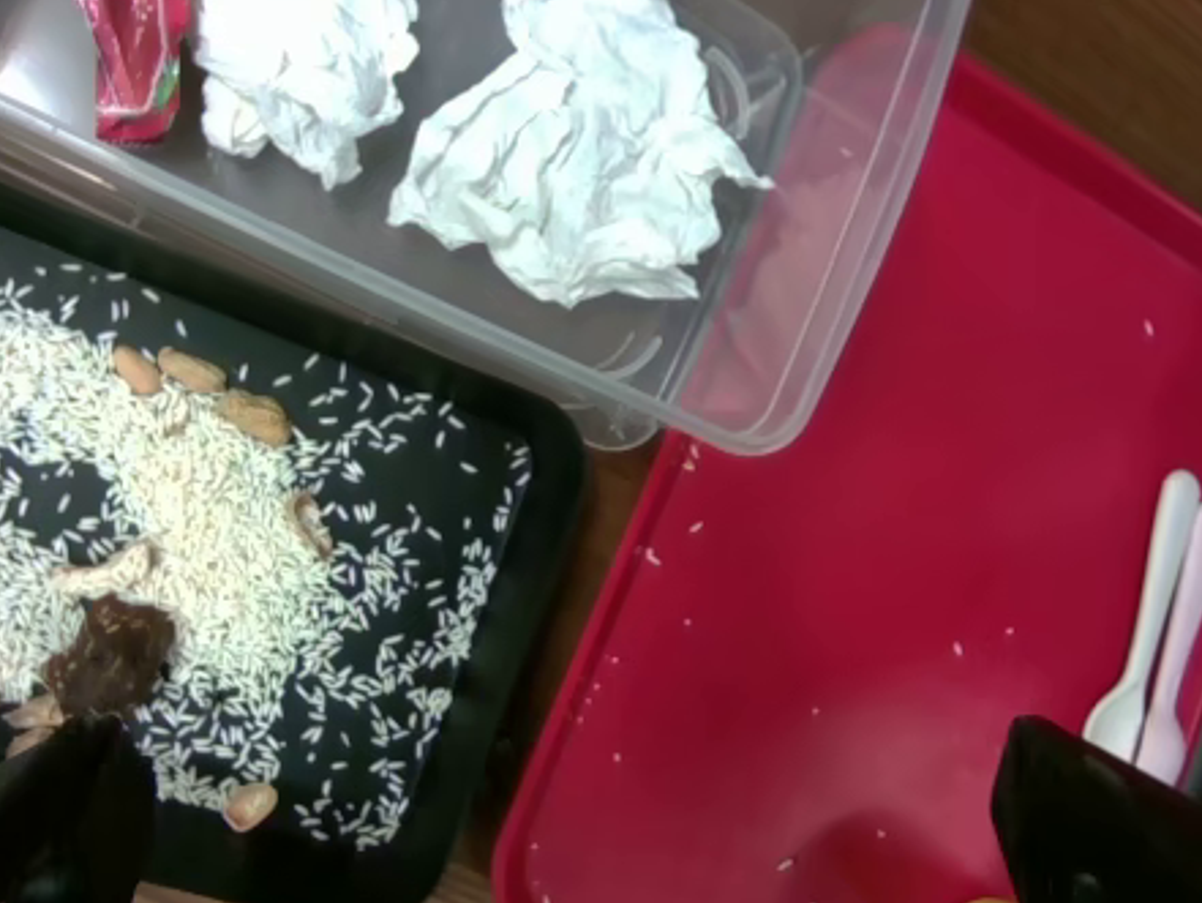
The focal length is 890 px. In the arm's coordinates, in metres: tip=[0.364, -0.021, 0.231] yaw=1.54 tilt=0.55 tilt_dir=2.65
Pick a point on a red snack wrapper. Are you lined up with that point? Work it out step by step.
Red snack wrapper: pixel (126, 23)
Going straight down, the gripper lands at: (401, 557)
Error right in the picture ~ -0.095 m
Error up in the picture ~ 0.180 m
Picture right, in the arm's axes = (cos(yaw), sin(yaw)) = (cos(1.54), sin(1.54)) = (0.031, 1.000)
Picture up, in the arm's axes = (-sin(yaw), cos(yaw)) = (-1.000, 0.031)
Move = error right * picture right + error up * picture up = -0.095 * (0.031, 1.000) + 0.180 * (-1.000, 0.031) = (-0.183, -0.089) m
Target = tip + move = (0.364, -0.021) + (-0.183, -0.089) = (0.181, -0.110) m
Distance to move = sqrt((-0.183)**2 + (-0.089)**2) = 0.203 m
Lined up (within 0.02 m)? 0.203 >= 0.02, so no
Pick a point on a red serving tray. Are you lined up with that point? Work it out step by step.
Red serving tray: pixel (873, 587)
Going straight down, the gripper lands at: (401, 557)
Error right in the picture ~ 0.200 m
Error up in the picture ~ -0.017 m
Picture right, in the arm's axes = (cos(yaw), sin(yaw)) = (cos(1.54), sin(1.54)) = (0.031, 1.000)
Picture up, in the arm's axes = (-sin(yaw), cos(yaw)) = (-1.000, 0.031)
Move = error right * picture right + error up * picture up = 0.200 * (0.031, 1.000) + (-0.017) * (-1.000, 0.031) = (0.023, 0.199) m
Target = tip + move = (0.364, -0.021) + (0.023, 0.199) = (0.387, 0.178) m
Distance to move = sqrt(0.023**2 + 0.199**2) = 0.200 m
Lined up (within 0.02 m)? 0.200 >= 0.02, so no
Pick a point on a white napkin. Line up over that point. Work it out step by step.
White napkin: pixel (303, 15)
Going straight down, the gripper lands at: (401, 557)
Error right in the picture ~ -0.038 m
Error up in the picture ~ 0.188 m
Picture right, in the arm's axes = (cos(yaw), sin(yaw)) = (cos(1.54), sin(1.54)) = (0.031, 1.000)
Picture up, in the arm's axes = (-sin(yaw), cos(yaw)) = (-1.000, 0.031)
Move = error right * picture right + error up * picture up = -0.038 * (0.031, 1.000) + 0.188 * (-1.000, 0.031) = (-0.189, -0.032) m
Target = tip + move = (0.364, -0.021) + (-0.189, -0.032) = (0.175, -0.053) m
Distance to move = sqrt((-0.189)**2 + (-0.032)**2) = 0.192 m
Already lined up (within 0.02 m)? 0.192 >= 0.02, so no
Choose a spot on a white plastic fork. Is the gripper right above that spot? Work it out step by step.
White plastic fork: pixel (1113, 721)
Going straight down, the gripper lands at: (401, 557)
Error right in the picture ~ 0.321 m
Error up in the picture ~ -0.080 m
Picture right, in the arm's axes = (cos(yaw), sin(yaw)) = (cos(1.54), sin(1.54)) = (0.031, 1.000)
Picture up, in the arm's axes = (-sin(yaw), cos(yaw)) = (-1.000, 0.031)
Move = error right * picture right + error up * picture up = 0.321 * (0.031, 1.000) + (-0.080) * (-1.000, 0.031) = (0.090, 0.319) m
Target = tip + move = (0.364, -0.021) + (0.090, 0.319) = (0.454, 0.298) m
Distance to move = sqrt(0.090**2 + 0.319**2) = 0.331 m
Lined up (within 0.02 m)? 0.331 >= 0.02, so no
